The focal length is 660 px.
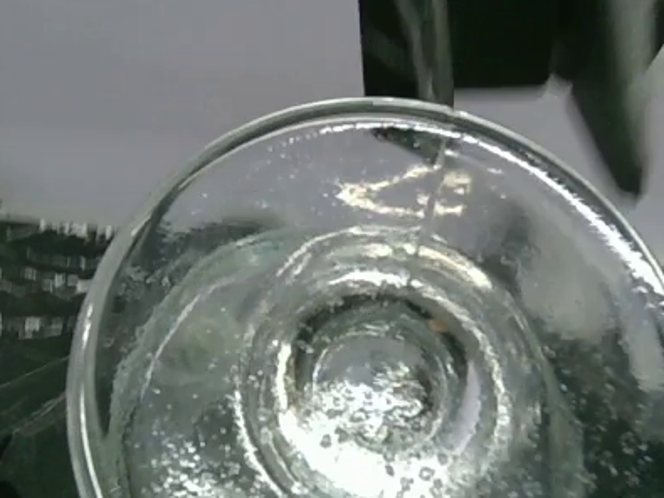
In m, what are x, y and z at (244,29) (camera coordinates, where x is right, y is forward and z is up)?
(-0.097, 0.727, 0.244)

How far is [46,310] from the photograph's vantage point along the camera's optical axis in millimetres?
747

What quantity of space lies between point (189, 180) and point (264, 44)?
2.338ft

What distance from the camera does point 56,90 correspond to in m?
0.793

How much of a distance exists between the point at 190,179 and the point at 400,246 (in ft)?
0.071

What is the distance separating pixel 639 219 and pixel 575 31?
77.6 centimetres

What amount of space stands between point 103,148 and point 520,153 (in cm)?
85.7

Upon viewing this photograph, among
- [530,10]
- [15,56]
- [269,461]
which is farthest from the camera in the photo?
[15,56]

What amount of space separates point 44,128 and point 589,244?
87.8cm

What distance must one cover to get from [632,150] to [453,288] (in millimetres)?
107

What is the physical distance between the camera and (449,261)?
64 millimetres

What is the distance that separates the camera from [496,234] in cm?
6.4

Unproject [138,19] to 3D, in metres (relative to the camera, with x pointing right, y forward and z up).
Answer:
(-0.215, 0.725, 0.255)

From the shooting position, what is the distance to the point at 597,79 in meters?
0.169

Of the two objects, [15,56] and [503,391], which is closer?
[503,391]

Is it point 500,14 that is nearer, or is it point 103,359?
point 103,359

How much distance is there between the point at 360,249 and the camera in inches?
2.51

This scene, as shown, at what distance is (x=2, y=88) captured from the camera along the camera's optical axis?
79.5 centimetres

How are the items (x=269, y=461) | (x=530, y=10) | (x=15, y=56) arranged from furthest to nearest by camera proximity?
1. (x=15, y=56)
2. (x=530, y=10)
3. (x=269, y=461)

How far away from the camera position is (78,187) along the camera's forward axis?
89.9 centimetres

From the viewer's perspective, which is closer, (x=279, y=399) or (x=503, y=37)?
(x=279, y=399)

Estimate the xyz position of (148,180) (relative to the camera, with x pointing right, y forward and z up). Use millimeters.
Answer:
(-247, 886, 92)

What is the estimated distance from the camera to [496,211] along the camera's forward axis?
0.213 ft
